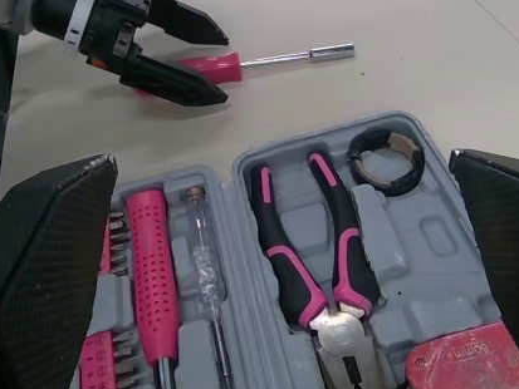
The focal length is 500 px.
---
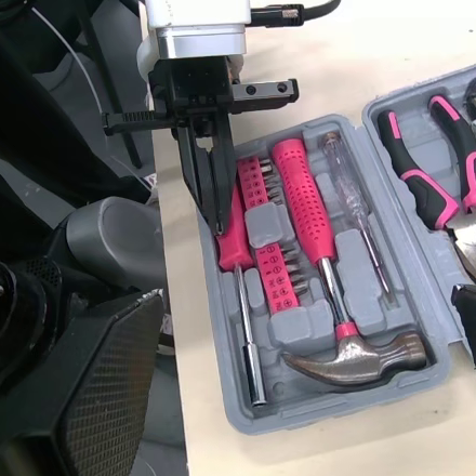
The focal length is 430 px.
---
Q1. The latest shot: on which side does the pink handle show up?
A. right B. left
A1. A. right

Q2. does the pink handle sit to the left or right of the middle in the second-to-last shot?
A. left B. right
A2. A. left

